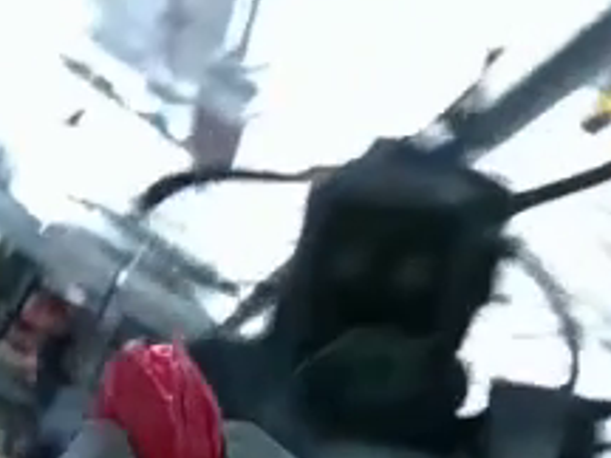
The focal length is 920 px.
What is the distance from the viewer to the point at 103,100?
481.6 cm

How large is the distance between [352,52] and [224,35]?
2.011 ft

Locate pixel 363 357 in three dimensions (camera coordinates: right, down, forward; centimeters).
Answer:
(1.5, 3.6, 26.2)

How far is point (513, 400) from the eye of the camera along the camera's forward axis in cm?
23.6

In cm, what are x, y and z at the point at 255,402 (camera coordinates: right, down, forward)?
(-1.2, 4.2, 22.2)

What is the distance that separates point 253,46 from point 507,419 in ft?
13.395

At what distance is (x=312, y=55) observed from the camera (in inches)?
161.82

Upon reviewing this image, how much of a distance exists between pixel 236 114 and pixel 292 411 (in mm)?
4500

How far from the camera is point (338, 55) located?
13.265ft

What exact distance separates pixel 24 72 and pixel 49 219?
0.787 metres

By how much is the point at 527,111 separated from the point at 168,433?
3230mm

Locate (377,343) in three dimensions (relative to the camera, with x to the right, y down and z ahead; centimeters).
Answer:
(1.9, 3.2, 26.6)

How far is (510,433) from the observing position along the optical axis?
0.230m

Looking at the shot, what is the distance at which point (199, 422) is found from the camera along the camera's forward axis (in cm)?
9.5

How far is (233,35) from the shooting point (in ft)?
13.814

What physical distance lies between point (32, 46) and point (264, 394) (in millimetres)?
4816

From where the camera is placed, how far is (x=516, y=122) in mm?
3269

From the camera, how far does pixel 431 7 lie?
362.6cm
